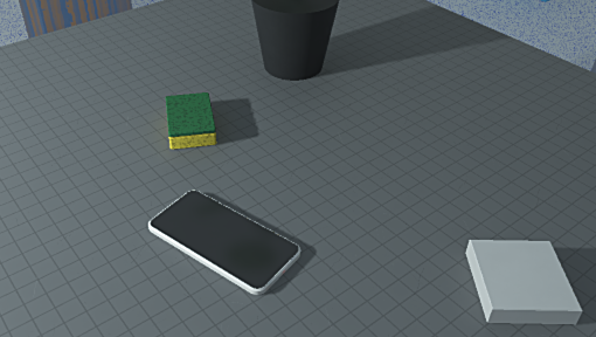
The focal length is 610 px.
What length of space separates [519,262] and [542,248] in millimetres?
35

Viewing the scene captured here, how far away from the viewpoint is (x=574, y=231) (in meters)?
0.68

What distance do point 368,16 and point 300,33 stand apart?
0.28 metres

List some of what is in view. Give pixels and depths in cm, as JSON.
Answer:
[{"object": "sponge", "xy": [191, 121], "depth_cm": 77.6}, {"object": "phone", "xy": [226, 241], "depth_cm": 63.7}, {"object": "box", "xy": [521, 282], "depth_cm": 59.0}]

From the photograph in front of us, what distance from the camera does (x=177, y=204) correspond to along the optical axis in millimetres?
679

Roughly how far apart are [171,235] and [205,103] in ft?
0.76

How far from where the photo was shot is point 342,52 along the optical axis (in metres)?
0.98

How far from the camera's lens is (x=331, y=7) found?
843 mm

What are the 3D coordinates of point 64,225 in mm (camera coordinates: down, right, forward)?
(62, -256, 659)

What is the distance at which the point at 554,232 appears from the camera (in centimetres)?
67.5

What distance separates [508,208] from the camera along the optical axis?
703 millimetres

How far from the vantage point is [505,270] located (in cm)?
60.1

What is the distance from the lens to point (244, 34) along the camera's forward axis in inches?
40.29

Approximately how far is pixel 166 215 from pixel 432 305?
295 mm

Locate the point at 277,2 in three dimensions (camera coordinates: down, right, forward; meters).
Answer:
(-0.232, -0.029, 0.847)
